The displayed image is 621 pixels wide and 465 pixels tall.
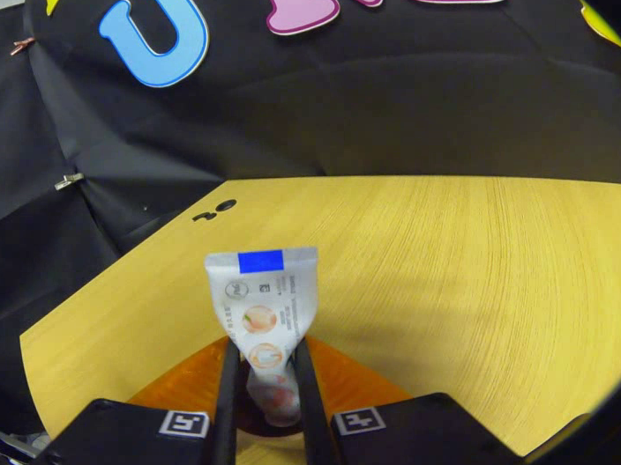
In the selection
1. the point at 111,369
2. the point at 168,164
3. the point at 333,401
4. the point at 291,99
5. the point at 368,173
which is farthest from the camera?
the point at 168,164

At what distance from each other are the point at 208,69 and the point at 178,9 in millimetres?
163

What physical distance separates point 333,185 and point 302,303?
1.569ft

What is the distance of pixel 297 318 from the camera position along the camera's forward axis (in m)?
0.119

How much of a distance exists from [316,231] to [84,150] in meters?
0.803

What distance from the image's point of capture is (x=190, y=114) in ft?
1.769

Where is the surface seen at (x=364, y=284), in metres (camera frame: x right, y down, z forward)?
(0.065, 0.070, 0.325)

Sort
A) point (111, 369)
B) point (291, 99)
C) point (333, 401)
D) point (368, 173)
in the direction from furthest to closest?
point (368, 173) → point (291, 99) → point (111, 369) → point (333, 401)

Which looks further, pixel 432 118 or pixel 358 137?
pixel 358 137

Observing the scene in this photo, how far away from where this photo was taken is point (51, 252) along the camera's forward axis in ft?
2.201

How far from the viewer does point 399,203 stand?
45.2 cm

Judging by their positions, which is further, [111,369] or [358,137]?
[358,137]

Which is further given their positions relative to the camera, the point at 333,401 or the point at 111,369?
the point at 111,369

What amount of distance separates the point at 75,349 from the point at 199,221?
0.414m

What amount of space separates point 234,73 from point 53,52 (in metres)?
0.697

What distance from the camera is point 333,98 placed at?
433 mm

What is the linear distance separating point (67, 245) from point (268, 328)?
3.291 feet

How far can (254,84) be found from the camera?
1.482ft

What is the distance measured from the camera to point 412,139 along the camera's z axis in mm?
455

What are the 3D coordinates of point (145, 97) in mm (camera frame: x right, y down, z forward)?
(-380, -369, 521)

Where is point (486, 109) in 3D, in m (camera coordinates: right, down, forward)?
(0.293, -0.210, 0.350)

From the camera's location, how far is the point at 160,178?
2.375ft

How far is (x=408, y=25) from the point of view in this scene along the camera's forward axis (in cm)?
28.3
